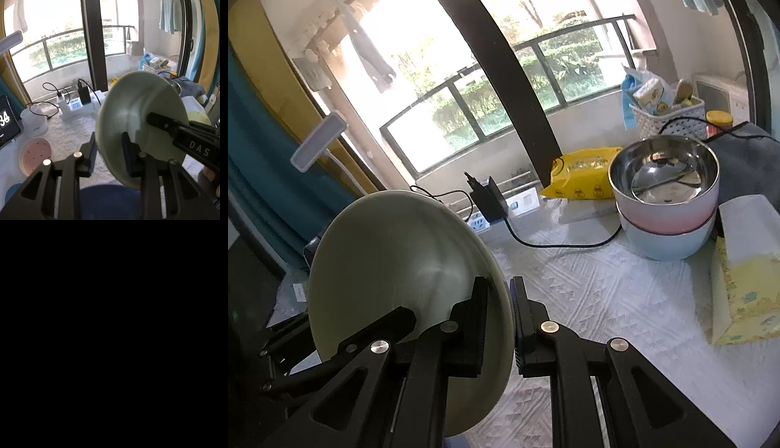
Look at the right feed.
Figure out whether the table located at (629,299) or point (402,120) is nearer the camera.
the table located at (629,299)
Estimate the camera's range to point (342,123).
28.3 centimetres
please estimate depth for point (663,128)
21.9 centimetres
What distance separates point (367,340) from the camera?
9.3 centimetres
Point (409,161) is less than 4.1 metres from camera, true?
yes
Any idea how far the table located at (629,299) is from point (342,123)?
47.9 centimetres
